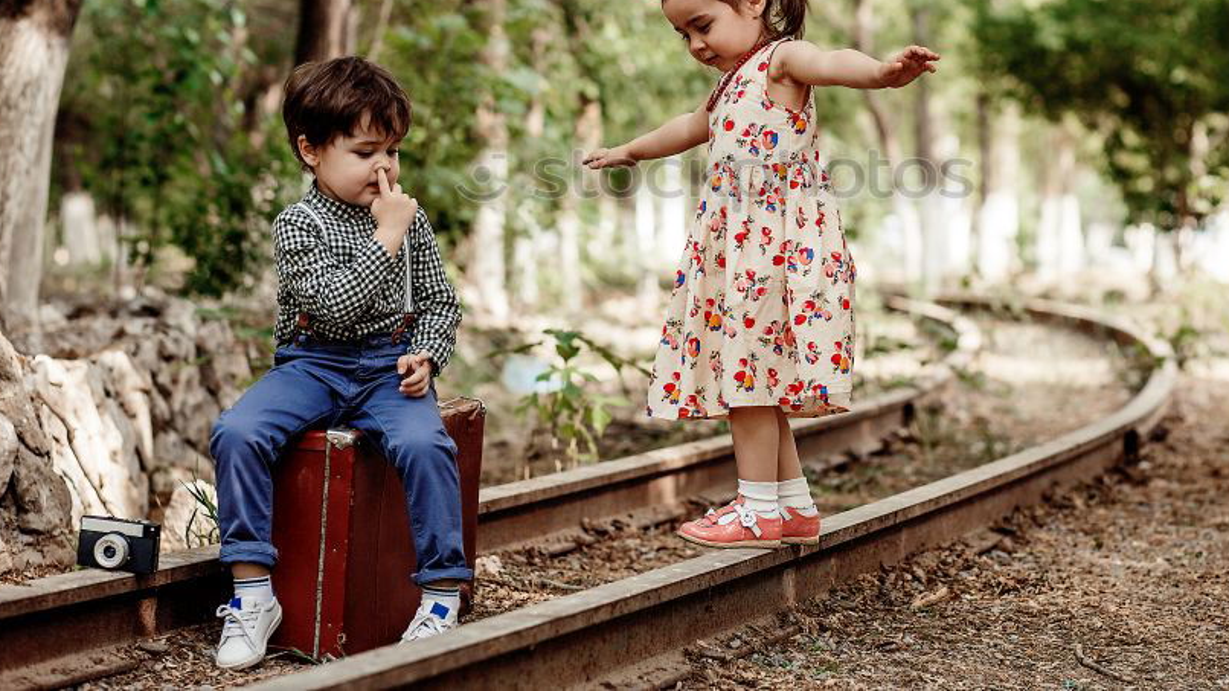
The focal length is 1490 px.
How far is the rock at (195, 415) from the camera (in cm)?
650.4
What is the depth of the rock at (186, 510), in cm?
483.6
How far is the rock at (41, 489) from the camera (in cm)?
451.6
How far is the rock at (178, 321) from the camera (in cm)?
696.9
